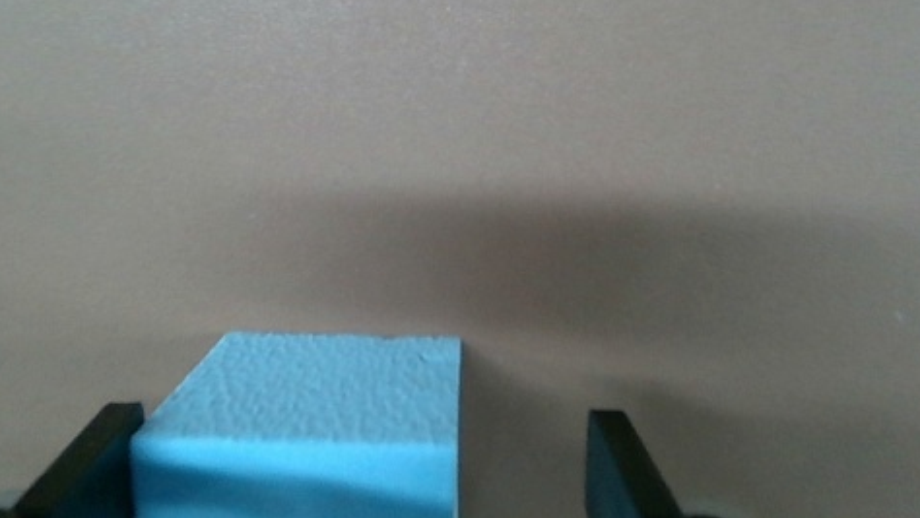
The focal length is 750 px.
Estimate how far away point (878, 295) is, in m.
0.185
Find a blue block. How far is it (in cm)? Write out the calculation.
Location: (294, 468)
Edge pixels: (134, 473), (457, 473)
Size in pixels = 457 − 134 = 323 px
Real size ≈ 5.9 cm
Depth = focal length × real size ÷ size in pixels = 750 × 5.9 ÷ 323 = 13.7 cm
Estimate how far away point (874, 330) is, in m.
0.185
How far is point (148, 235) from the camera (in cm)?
19.3
